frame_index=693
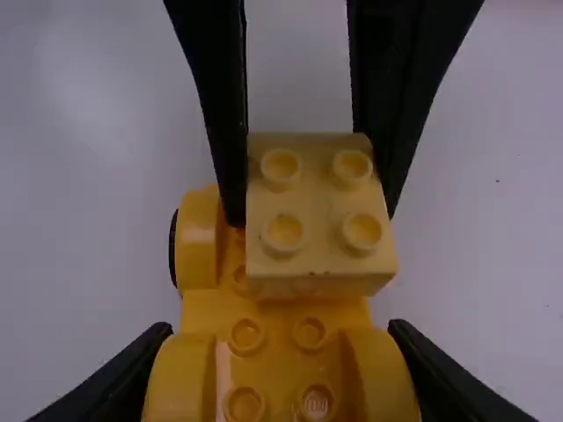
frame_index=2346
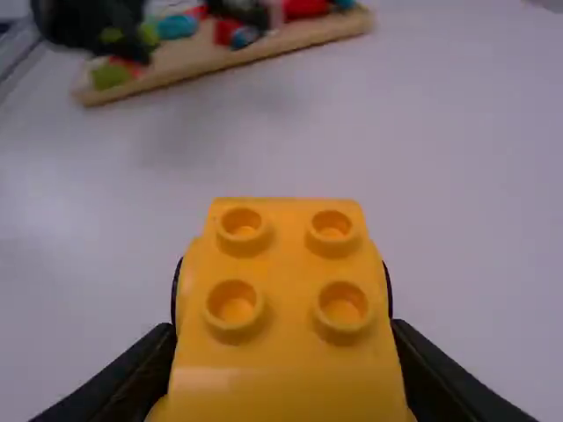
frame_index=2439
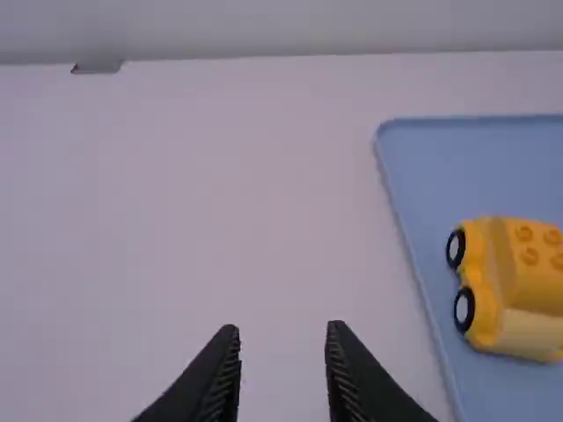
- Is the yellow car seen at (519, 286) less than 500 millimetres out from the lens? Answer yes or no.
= yes
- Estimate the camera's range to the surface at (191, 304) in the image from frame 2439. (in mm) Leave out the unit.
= 252
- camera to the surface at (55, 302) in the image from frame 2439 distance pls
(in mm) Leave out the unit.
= 253
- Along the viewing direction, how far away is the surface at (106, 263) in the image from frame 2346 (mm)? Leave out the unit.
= 223
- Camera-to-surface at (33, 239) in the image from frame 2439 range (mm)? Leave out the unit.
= 290
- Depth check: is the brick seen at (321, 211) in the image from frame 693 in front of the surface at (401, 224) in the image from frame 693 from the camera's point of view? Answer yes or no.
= yes
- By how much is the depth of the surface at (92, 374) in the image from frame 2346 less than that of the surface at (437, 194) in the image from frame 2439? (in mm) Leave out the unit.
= 142
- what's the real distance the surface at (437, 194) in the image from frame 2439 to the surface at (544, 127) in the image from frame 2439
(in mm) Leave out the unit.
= 176
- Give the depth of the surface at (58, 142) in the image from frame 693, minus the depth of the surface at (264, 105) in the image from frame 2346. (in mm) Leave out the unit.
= -169
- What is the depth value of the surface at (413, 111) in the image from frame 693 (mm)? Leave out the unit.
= 72
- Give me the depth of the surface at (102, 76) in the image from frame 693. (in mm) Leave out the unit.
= 198
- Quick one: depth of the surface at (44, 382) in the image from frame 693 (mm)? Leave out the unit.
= 99
